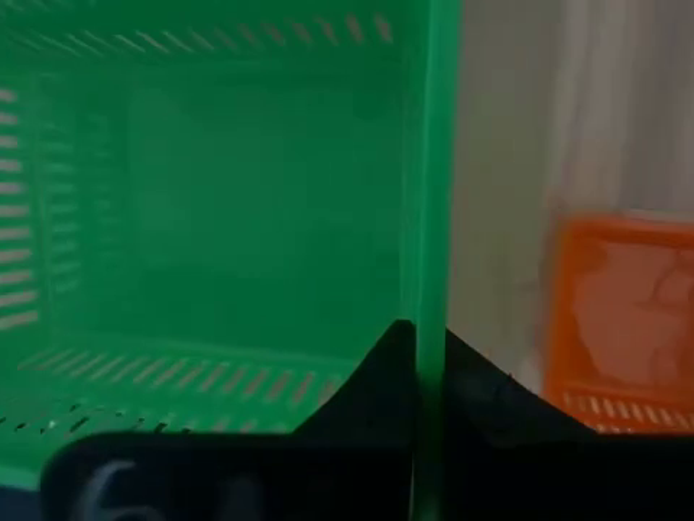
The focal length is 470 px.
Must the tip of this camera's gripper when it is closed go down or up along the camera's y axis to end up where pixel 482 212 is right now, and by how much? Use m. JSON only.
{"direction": "up", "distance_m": 0.046}

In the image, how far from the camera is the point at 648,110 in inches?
8.48

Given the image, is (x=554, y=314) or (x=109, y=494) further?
(x=554, y=314)

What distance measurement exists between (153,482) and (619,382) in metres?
0.26

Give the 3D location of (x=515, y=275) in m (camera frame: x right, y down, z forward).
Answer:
(0.090, 0.008, 0.244)

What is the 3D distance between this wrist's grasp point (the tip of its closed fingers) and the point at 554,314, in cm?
16.2

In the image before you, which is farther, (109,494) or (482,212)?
(482,212)

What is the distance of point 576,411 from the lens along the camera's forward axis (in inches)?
8.97

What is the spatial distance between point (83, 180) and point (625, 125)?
26.5cm

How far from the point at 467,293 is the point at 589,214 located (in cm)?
7.4

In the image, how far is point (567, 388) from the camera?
240mm

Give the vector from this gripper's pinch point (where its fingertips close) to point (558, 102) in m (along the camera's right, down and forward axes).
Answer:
(0.088, -0.099, 0.118)

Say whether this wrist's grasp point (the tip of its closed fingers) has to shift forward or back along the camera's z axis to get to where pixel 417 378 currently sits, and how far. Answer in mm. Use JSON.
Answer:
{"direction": "back", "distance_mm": 30}

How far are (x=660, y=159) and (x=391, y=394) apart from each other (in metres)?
0.22

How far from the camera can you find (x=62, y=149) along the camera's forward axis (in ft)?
0.77

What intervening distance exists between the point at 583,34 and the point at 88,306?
0.28m

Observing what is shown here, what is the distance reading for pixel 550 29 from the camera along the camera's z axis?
0.22 metres

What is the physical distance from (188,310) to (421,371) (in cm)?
17.5

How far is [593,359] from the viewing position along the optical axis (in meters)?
0.24

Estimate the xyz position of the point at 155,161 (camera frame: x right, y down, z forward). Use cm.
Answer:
(-8.9, -4.6, 22.4)

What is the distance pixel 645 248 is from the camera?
0.731 ft

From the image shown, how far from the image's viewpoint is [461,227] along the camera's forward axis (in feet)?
0.82

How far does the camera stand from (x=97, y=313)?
0.24m

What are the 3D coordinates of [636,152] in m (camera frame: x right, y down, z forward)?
(0.142, -0.053, 0.219)

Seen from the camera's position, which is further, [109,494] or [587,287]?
[587,287]
